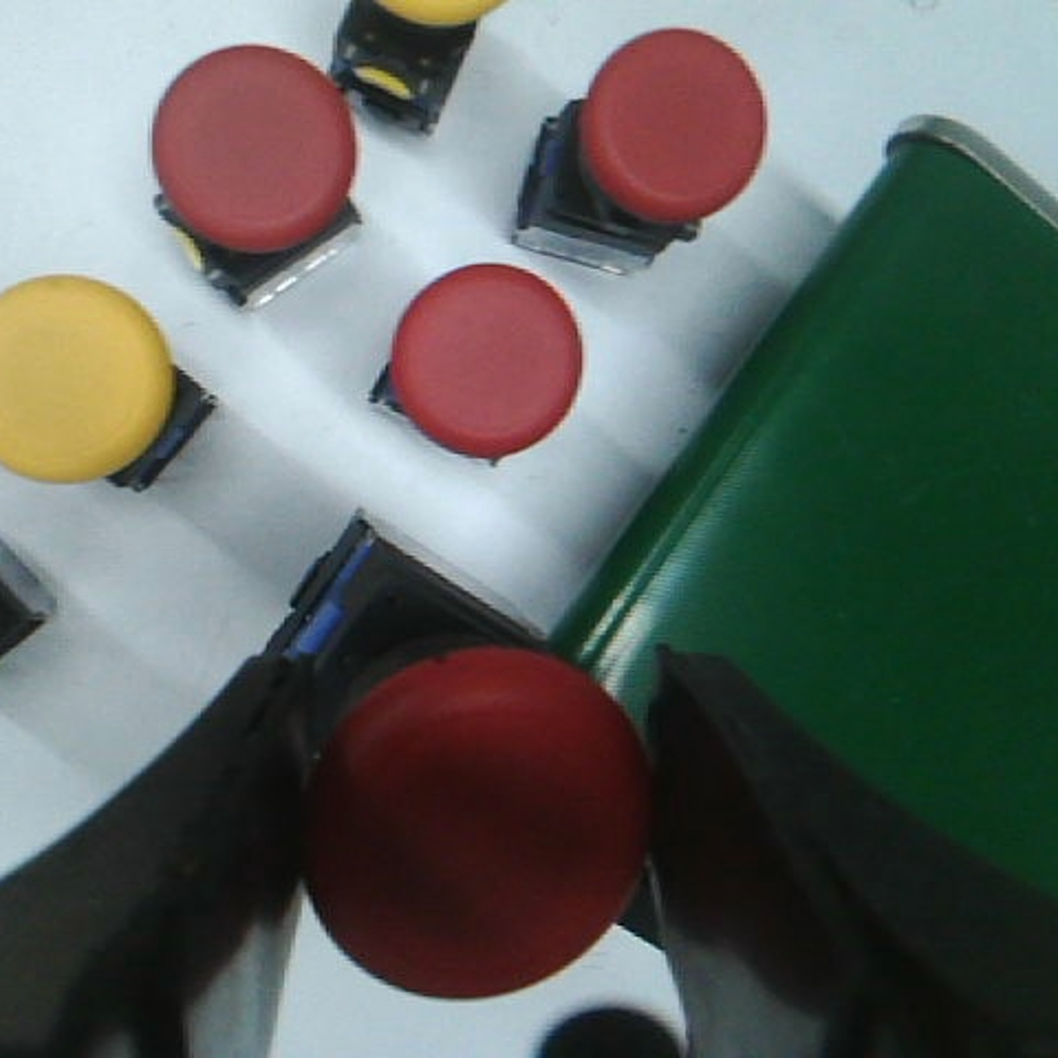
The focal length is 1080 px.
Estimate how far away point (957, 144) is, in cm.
23.2
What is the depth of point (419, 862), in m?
0.110
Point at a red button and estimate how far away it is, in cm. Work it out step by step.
Pixel: (252, 126)
Endpoints: (254, 47), (254, 252)
Apparent size = 252 - 47 = 205 px
True size ≈ 3.8 cm
Distance from the camera = focal length * true size / apparent size = 1080 * 3.8 / 205 = 20.0 cm
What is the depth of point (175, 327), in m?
0.276
